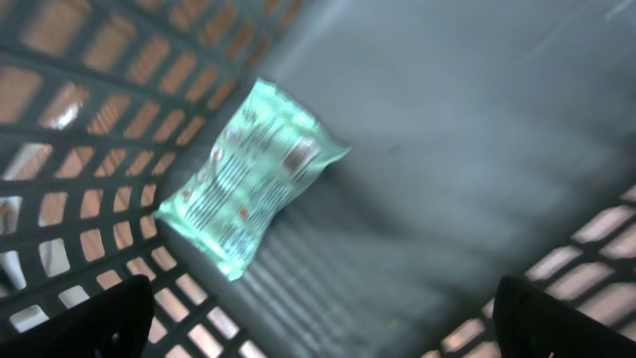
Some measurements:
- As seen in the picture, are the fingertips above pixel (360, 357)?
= yes
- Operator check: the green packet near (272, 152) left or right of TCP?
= left
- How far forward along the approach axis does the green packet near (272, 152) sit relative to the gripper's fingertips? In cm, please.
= 14.3
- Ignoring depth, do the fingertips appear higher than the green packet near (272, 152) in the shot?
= no
